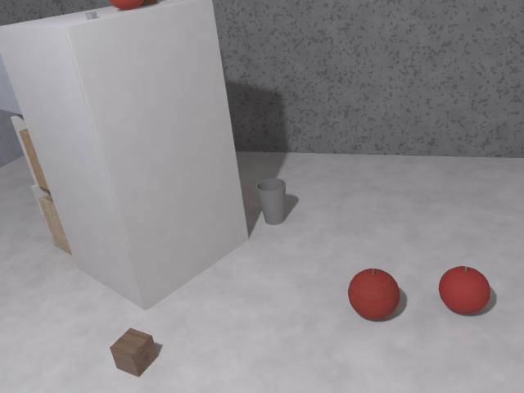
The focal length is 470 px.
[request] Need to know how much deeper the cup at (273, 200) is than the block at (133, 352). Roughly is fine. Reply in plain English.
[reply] Roughly 341 millimeters.
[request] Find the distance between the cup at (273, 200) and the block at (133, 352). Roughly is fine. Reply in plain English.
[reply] That's roughly 465 millimeters.
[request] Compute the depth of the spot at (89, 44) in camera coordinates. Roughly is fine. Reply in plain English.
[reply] It's 679 millimeters away.
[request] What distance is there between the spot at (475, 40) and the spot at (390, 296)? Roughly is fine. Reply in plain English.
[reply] Roughly 755 millimeters.
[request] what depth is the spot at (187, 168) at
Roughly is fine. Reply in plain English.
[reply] It's about 871 millimeters away.
